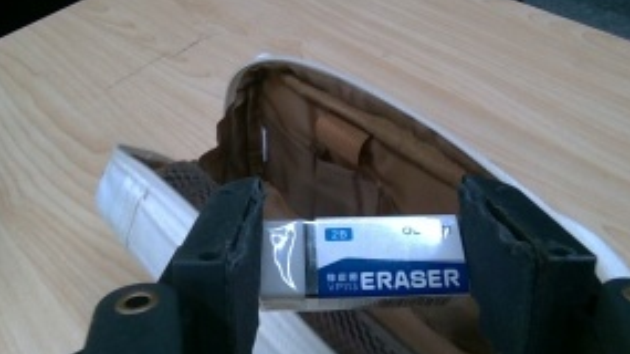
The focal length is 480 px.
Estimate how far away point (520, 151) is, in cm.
31.6
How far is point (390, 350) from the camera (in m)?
0.178
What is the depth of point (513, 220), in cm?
7.7
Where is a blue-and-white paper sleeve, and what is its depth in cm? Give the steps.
Location: (374, 266)
Edges: (361, 218), (365, 304)
Size in pixels = sqrt((365 - 361)**2 + (304 - 218)**2) = 86 px
Physical size ~ 1.6 cm
Depth = focal length * physical size / size in pixels = 480 * 1.6 / 86 = 8.9 cm
